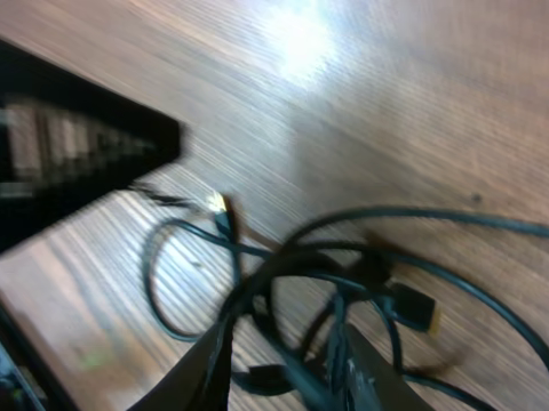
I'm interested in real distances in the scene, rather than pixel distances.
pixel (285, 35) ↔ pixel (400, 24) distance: 7 cm
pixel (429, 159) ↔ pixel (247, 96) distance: 13 cm
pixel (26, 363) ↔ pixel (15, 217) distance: 36 cm
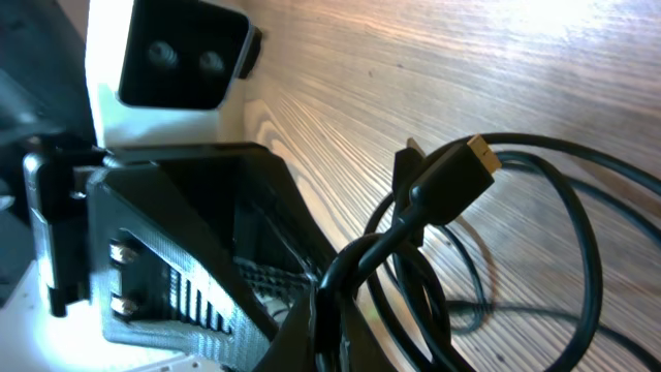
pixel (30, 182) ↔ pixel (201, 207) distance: 6 cm
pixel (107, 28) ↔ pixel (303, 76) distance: 39 cm
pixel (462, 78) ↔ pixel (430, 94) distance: 3 cm
